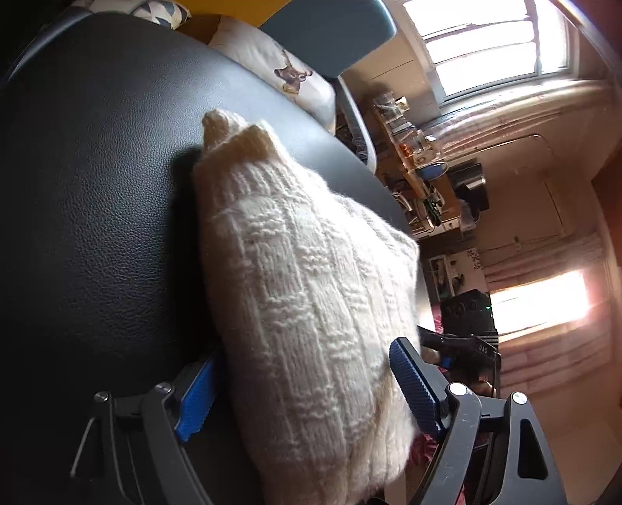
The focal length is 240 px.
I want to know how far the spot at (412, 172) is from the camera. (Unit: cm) 115.5
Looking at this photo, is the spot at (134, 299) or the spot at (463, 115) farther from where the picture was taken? spot at (463, 115)
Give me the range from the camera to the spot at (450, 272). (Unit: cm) 230.5
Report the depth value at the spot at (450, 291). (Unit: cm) 220.3
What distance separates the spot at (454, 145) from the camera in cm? 119.1
